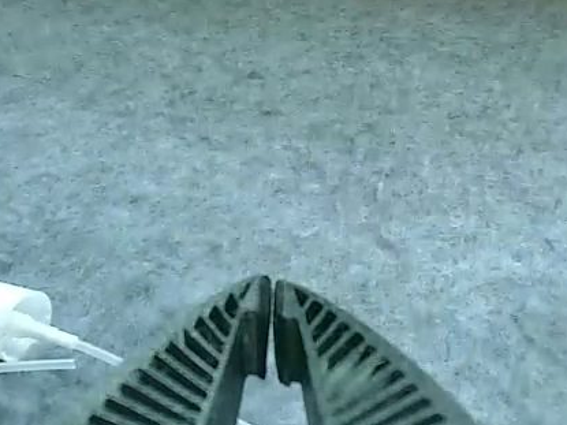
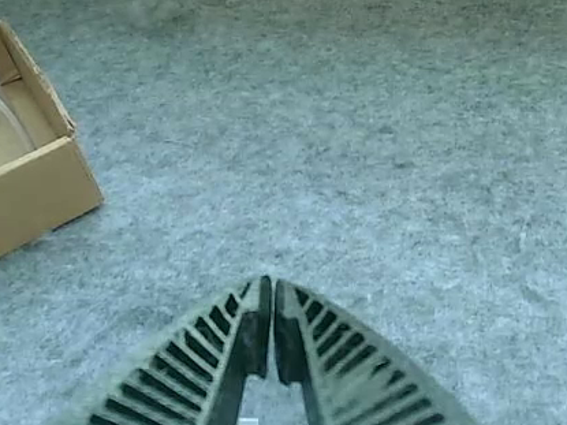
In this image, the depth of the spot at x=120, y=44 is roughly 39.6 cm.
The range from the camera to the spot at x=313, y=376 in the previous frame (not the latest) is 9.9 cm.
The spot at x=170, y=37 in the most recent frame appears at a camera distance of 39.4 cm.
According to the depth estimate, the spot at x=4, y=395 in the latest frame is 23.5 cm from the camera.
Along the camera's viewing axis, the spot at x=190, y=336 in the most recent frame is 11.0 cm out.
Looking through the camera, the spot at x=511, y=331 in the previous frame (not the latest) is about 21.0 cm away.
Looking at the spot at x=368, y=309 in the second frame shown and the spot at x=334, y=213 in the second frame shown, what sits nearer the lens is the spot at x=368, y=309 in the second frame shown.
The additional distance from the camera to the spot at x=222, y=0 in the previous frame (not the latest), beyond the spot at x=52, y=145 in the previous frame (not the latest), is 6.8 cm.
